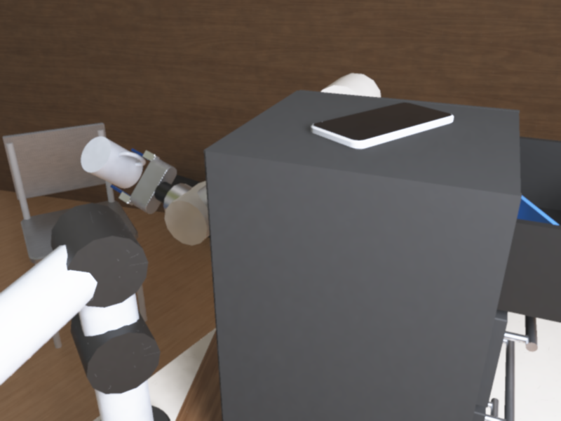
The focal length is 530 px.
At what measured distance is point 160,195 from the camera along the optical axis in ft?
3.812

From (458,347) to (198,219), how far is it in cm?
67.8

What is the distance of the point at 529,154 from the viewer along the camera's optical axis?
2.034ft

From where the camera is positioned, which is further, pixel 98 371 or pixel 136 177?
pixel 136 177

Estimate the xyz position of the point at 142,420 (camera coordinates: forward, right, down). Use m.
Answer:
(0.688, -0.179, 0.273)

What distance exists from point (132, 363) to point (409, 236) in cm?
36.7

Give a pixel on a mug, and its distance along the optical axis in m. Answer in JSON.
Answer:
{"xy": [111, 162], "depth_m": 1.222}

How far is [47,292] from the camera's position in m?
0.518

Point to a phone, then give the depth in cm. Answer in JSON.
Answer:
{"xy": [381, 125], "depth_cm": 54.3}

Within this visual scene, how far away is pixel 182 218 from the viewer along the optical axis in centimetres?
108.2

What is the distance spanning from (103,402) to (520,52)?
98.51 inches

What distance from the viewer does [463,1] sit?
2487 millimetres

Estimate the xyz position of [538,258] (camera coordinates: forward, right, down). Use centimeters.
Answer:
(43.1, 21.0, 3.9)

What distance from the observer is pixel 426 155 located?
0.486 metres

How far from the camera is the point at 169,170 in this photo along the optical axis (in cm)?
118.4

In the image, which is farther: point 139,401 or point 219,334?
point 139,401

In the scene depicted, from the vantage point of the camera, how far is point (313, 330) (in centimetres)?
53.6

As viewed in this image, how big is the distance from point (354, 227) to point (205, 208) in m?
0.640

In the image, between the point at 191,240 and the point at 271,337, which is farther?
the point at 191,240
